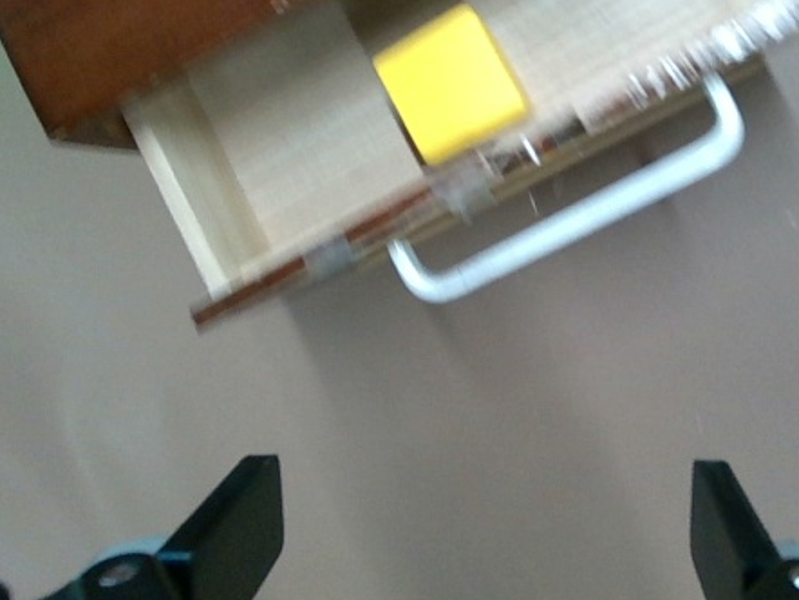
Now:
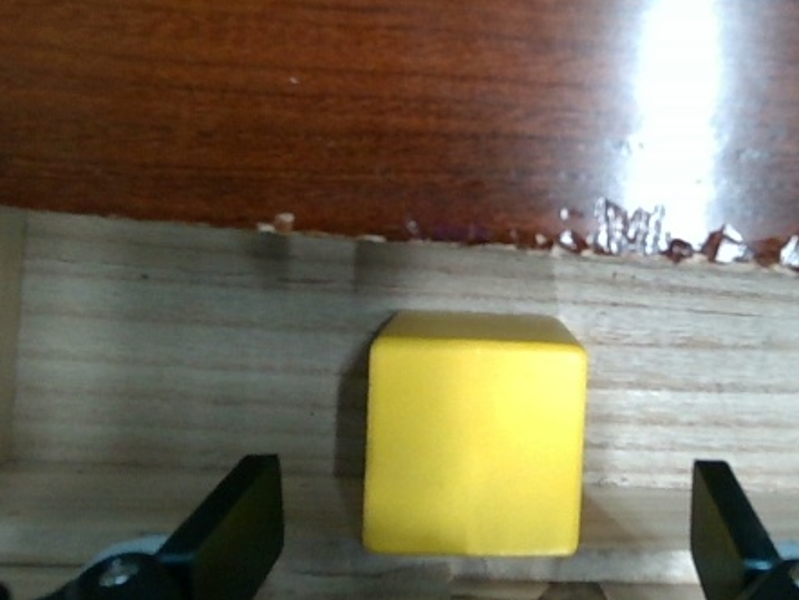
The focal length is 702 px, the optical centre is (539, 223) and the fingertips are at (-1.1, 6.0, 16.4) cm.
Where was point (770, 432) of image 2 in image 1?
[652, 29]
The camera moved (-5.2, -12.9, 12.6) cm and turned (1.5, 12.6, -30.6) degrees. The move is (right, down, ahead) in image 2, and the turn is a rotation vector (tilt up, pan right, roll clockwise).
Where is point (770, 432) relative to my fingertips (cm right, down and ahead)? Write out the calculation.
Match in image 1: (652, 29)
Lens distortion: small
Without the rotation = (652, 29) rotated by (-1.5, -12.6, 30.6) degrees = (579, 95)
Shift in y = 95 − 432 = -337 px
Pixels from centre = 95 − 223 = -128 px
Depth = (focal length × move down − pixels from centre × move ahead) / shift = (702 × (-12.9) − (-128) × 12.6) / (-337) = (-9055.8 − (-1612.8)) / (-337) = -7443 / (-337) = 22.1 cm
Right of the camera = (x − centre x) × depth / focal length = (770 − 539) × 22.1 / 702 = 7.3 cm
Down from the camera = (y − centre y) × depth / focal length = (432 − 223) × 22.1 / 702 = 6.6 cm
Offset = (right, down, depth) − fingertips = (7.3, 6.6, 22.1) − (-1.1, 6.0, 16.4) = (8.4, 0.6, 5.7) cm
If I closed now, would that point be between the fingertips? no
